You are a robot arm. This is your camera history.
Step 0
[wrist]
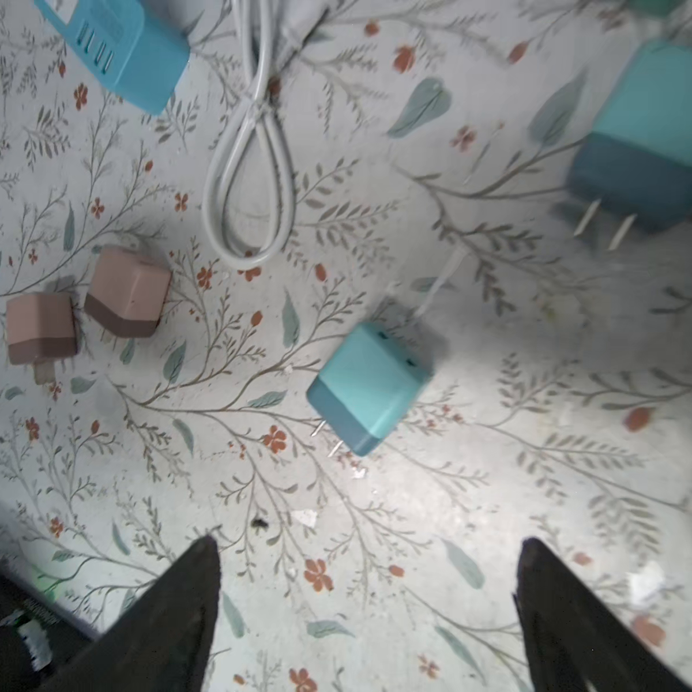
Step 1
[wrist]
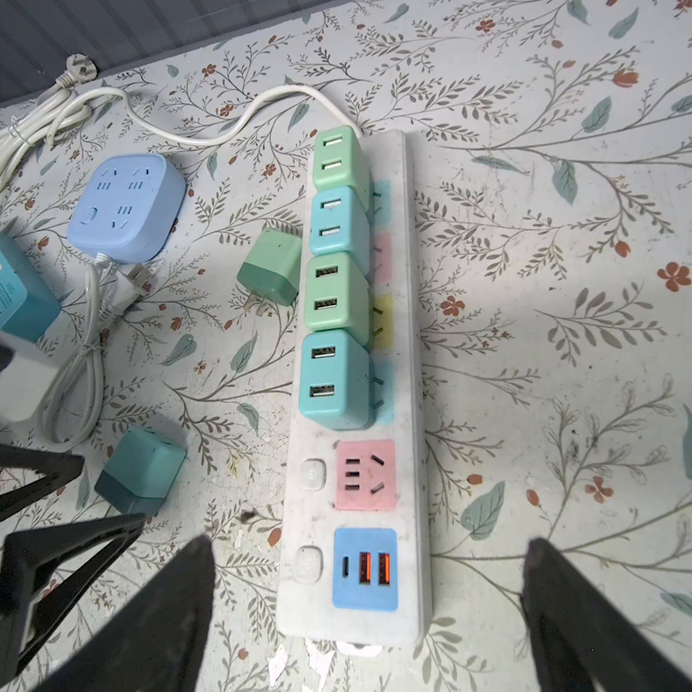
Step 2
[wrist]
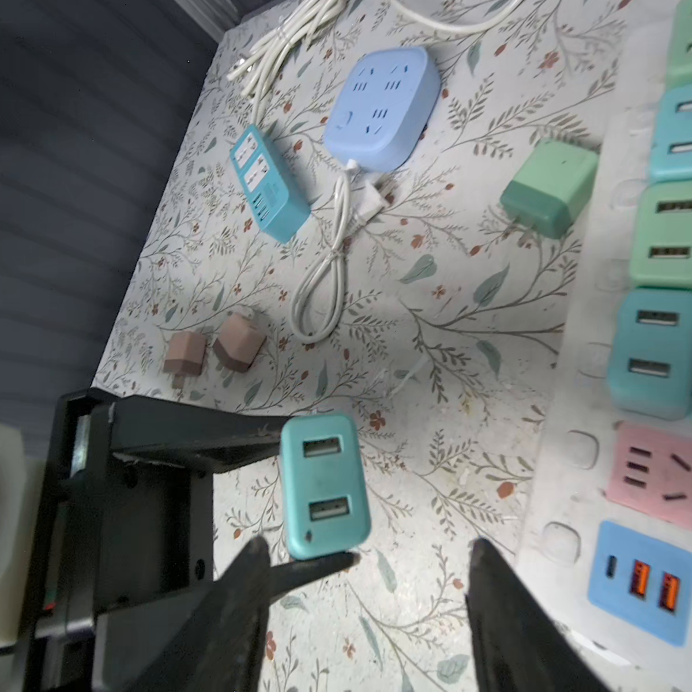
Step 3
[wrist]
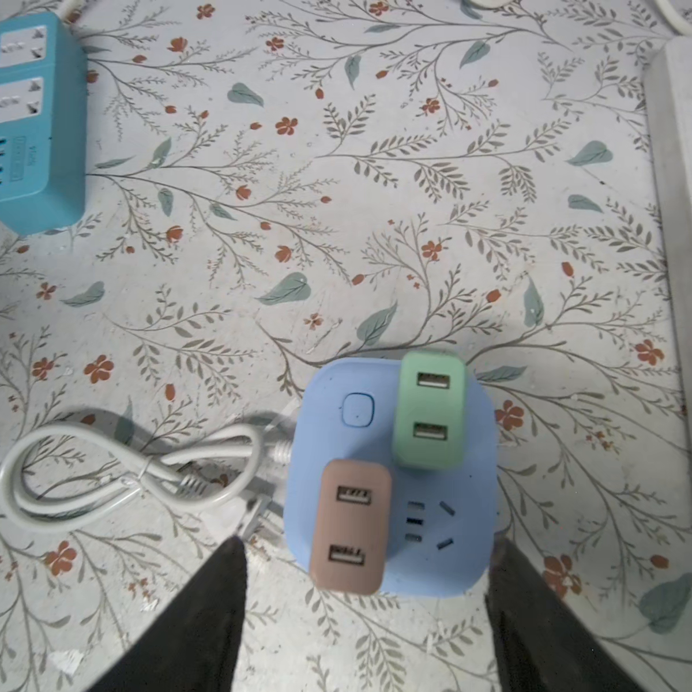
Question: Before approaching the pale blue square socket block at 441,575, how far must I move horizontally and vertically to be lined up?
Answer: Right by 33 mm, down by 74 mm

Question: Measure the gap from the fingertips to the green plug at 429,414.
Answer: 61 mm

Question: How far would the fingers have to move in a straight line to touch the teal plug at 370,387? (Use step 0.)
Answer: 83 mm

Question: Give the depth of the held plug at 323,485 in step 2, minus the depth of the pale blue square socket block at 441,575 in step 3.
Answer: -46 mm

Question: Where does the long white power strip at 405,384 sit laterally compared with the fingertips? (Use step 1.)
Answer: Right by 23 mm

